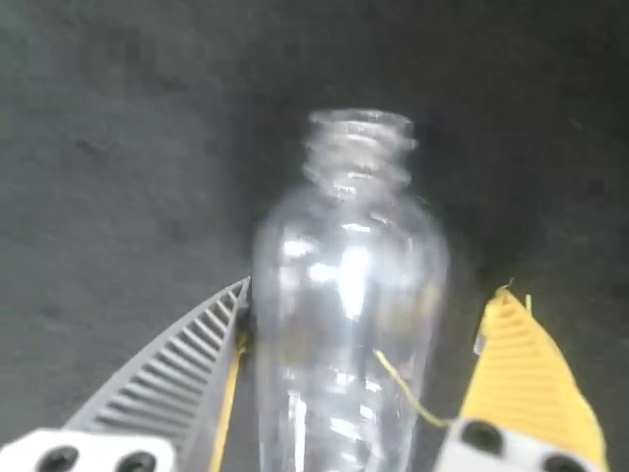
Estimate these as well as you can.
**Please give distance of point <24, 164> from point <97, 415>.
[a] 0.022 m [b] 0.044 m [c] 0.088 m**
[c] 0.088 m

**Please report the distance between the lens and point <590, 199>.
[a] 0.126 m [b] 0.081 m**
[a] 0.126 m

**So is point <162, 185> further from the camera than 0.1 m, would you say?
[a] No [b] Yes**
[b] Yes

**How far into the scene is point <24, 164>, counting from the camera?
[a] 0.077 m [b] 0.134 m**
[b] 0.134 m

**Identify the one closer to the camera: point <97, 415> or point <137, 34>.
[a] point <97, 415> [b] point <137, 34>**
[a] point <97, 415>

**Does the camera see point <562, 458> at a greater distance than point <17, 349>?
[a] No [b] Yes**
[a] No

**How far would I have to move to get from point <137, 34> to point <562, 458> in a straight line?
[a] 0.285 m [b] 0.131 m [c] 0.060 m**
[b] 0.131 m

